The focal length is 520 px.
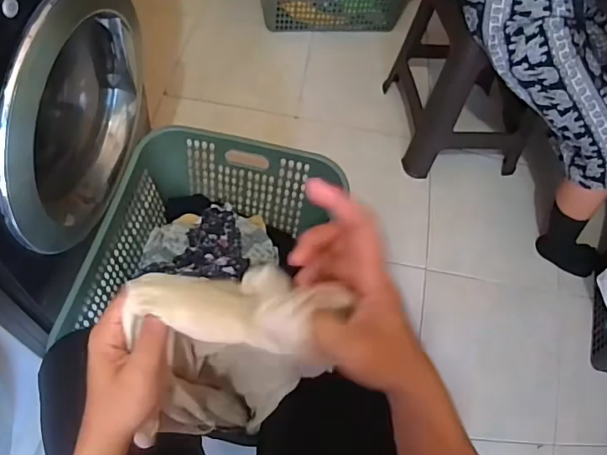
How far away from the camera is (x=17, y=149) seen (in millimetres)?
603

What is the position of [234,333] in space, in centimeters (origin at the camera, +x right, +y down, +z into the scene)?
(-4.4, 7.2, 34.1)

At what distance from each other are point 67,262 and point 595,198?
1132mm

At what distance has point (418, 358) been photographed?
322 millimetres

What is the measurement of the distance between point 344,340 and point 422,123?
1.11 meters

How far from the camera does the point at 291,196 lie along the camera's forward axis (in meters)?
1.11

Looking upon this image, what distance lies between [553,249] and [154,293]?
1.17 metres

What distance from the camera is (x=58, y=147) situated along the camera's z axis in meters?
0.95

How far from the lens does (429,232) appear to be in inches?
52.10

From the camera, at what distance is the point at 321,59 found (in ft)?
5.29

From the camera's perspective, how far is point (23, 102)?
590 millimetres

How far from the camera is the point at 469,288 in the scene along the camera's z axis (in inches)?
49.42

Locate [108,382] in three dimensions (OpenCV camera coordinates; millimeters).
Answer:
(-129, 110, 327)

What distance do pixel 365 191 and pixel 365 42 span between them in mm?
607

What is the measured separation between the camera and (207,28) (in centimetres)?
167.7

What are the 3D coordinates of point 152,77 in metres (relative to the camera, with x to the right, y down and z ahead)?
(-0.476, -0.483, 1.556)
